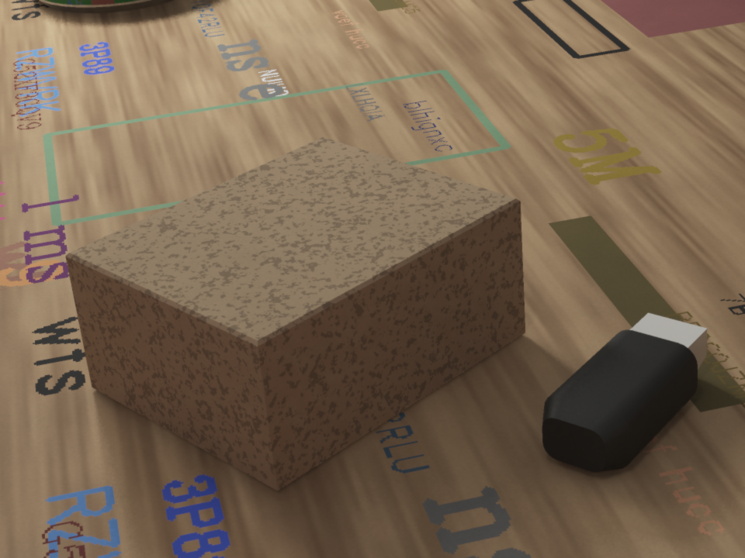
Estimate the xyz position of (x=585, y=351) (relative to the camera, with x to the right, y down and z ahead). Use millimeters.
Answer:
(54, 18, 376)

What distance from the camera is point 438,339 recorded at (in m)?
0.360

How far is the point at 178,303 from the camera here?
1.094ft

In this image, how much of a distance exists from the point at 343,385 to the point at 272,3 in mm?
347

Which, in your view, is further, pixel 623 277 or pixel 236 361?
pixel 623 277

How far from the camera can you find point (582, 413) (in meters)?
0.326

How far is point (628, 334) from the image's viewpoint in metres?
0.352

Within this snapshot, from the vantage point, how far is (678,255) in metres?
0.417

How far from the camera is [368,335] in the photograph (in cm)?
34.0

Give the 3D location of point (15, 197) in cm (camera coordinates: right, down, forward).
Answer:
(-11.7, -2.7, 49.0)

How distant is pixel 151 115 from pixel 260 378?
24.7cm

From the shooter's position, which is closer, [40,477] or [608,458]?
[608,458]

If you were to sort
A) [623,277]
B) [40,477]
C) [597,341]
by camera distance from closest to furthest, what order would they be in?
1. [40,477]
2. [597,341]
3. [623,277]

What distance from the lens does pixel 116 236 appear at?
36.6cm

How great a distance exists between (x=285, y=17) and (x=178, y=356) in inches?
12.58

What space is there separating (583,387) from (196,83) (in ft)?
0.926

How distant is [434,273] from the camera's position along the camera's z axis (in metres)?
0.351
